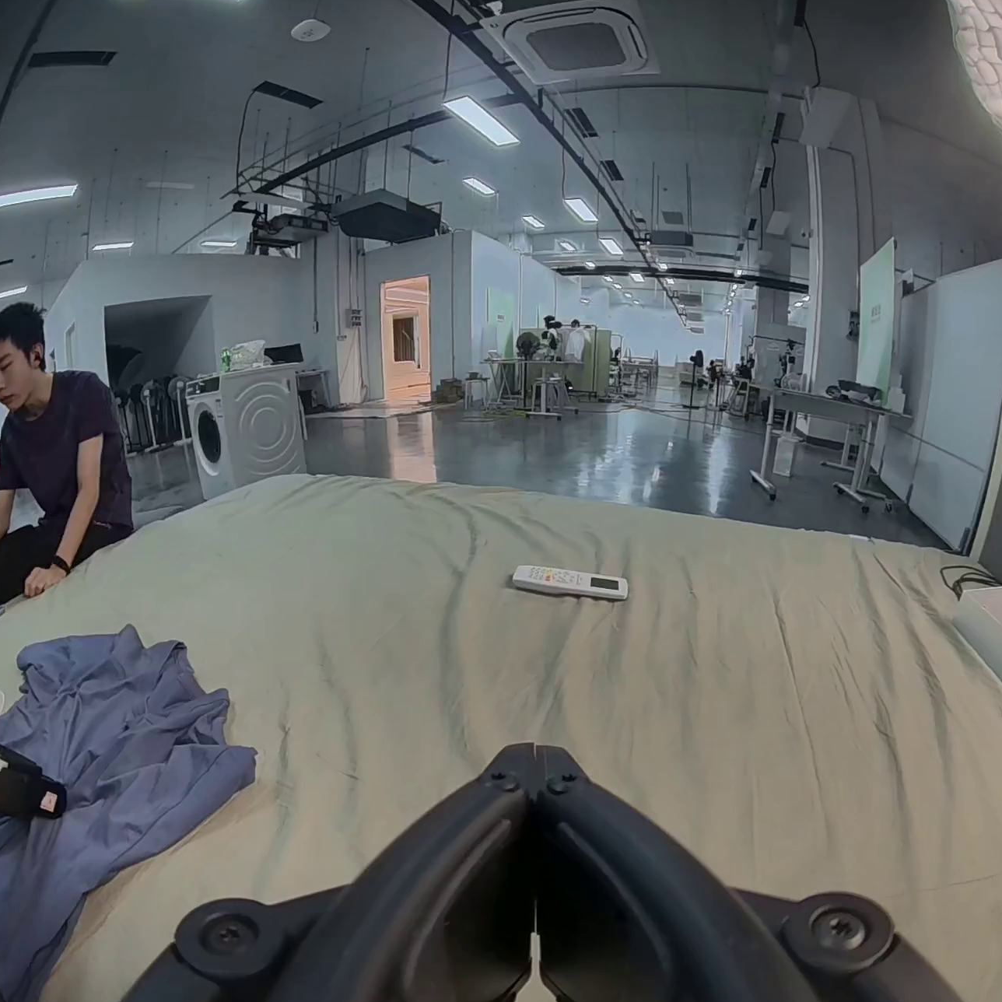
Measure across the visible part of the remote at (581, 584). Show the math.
Real span ≈ 15.8 cm
Edge pixels: (513, 576), (627, 590)
Span in pixels = √((627 - 513)² + (590 - 576)²) = 115 px
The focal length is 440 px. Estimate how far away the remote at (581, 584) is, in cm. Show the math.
Depth = focal length · real span / span in pixels = 440 · 15.8 / 115 = 60.5 cm
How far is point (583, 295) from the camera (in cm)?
638.4
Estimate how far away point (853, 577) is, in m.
0.631
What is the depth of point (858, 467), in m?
2.865
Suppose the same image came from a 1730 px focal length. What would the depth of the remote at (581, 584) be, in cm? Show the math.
Depth = focal length · real span / span in pixels = 1730 · 15.8 / 115 = 237.7 cm
